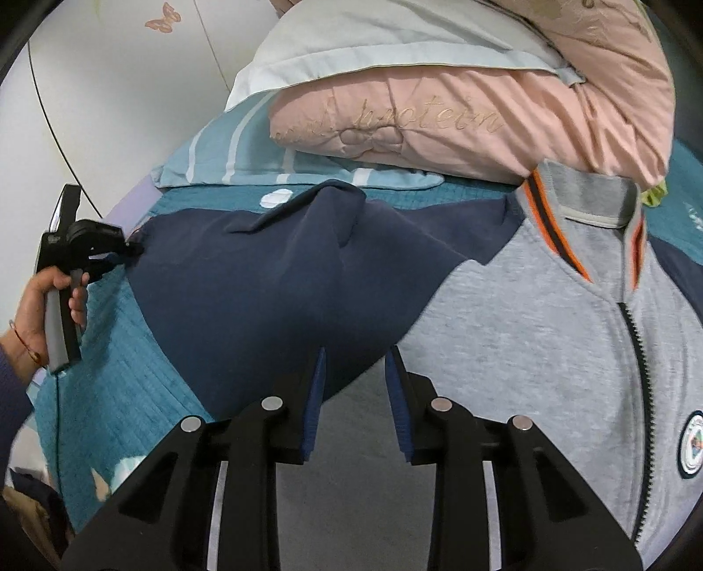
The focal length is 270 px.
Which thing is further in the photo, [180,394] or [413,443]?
[180,394]

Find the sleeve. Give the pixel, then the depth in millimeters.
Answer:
(273, 281), 179 millimeters

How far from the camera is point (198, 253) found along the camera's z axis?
0.243 meters

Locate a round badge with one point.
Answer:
(692,444)

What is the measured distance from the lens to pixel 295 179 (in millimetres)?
300

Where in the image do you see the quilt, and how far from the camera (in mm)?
[132,374], 181 mm

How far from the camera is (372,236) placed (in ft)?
0.607

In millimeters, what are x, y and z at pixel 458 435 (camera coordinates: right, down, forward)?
(28, 40, 61)

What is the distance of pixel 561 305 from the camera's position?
0.134 meters

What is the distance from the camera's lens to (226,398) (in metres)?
0.153

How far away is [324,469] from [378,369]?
0.207ft

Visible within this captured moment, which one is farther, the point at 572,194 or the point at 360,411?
the point at 572,194

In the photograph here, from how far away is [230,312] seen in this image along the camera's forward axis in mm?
181

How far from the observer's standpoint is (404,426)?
74mm

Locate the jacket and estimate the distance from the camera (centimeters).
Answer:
[527,316], 13.8 centimeters

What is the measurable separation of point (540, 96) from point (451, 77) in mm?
78

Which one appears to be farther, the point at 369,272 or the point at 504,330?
the point at 369,272

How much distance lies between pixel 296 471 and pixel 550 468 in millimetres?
121

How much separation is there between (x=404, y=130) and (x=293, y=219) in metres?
0.126

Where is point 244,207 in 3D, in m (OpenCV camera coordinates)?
(-0.130, -0.094, 0.294)

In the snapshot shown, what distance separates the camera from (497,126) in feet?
0.559

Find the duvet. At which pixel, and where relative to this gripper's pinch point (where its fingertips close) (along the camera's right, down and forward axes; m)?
(483, 110), offset (0.106, -0.181, 0.039)
